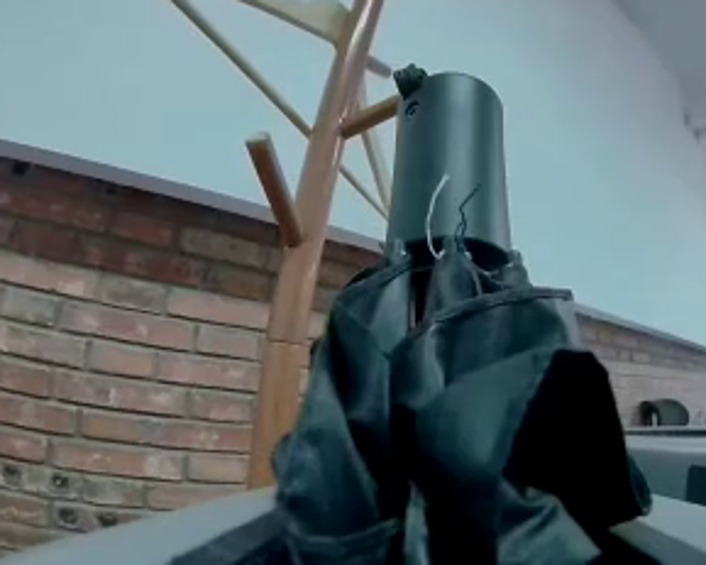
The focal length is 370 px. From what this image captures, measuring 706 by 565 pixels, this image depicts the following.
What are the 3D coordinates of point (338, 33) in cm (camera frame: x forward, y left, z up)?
(34.2, 2.4, 25.2)

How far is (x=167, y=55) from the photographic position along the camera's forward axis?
1.826 ft

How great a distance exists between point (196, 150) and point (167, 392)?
40.8cm

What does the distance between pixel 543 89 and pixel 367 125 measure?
37.10 inches

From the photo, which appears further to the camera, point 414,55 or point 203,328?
point 414,55

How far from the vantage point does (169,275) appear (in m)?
0.654

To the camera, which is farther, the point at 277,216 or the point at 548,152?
the point at 548,152

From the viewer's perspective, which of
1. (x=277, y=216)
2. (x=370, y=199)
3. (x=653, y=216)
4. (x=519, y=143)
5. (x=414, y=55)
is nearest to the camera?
(x=277, y=216)

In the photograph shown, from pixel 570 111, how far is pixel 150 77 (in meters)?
1.123

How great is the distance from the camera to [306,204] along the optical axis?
301mm

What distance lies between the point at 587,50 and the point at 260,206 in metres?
1.357

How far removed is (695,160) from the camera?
58.20 inches

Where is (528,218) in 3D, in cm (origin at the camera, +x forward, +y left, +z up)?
(84.9, -43.5, 16.6)

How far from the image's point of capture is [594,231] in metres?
0.970

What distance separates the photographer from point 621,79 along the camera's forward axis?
1183 millimetres

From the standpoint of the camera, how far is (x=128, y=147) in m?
0.524

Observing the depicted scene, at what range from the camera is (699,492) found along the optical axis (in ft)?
0.264

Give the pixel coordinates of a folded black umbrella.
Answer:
(440,517)
